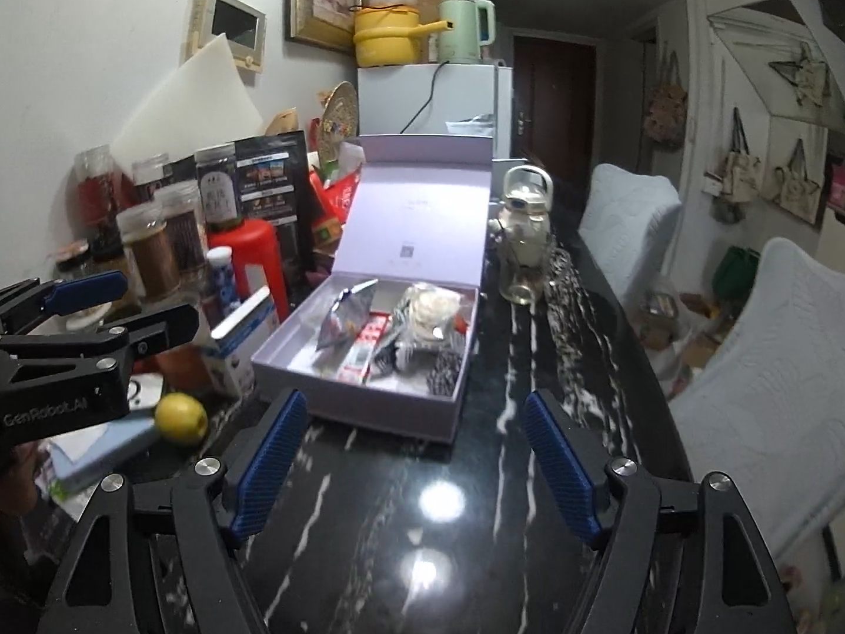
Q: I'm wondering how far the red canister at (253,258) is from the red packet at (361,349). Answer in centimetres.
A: Approximately 18.4 centimetres
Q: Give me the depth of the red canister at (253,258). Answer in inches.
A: Approximately 17.2 inches
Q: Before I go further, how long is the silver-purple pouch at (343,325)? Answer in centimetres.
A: Approximately 9.6 centimetres
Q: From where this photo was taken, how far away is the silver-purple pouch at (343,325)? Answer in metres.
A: Approximately 0.421 metres
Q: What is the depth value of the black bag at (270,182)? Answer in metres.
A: Approximately 0.514 metres
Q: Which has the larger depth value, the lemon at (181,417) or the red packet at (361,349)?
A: The red packet
